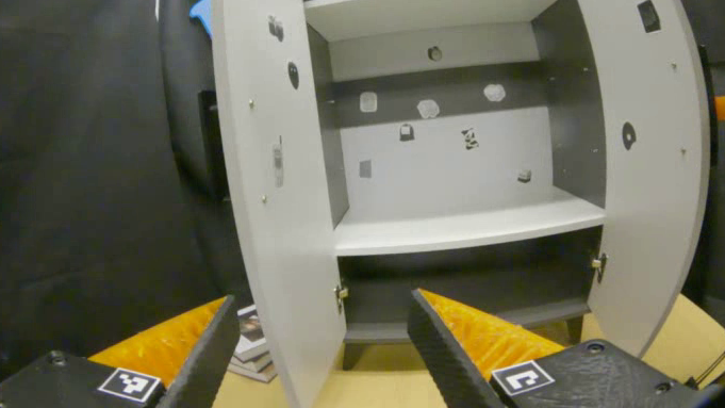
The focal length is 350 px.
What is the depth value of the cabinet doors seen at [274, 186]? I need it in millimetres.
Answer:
Looks like 324 mm.
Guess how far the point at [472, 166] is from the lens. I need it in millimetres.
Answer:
Approximately 749 mm.
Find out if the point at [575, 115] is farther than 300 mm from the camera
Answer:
Yes
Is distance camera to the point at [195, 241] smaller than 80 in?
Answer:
Yes
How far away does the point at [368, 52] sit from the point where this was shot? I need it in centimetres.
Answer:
I'd say 69.2 cm.
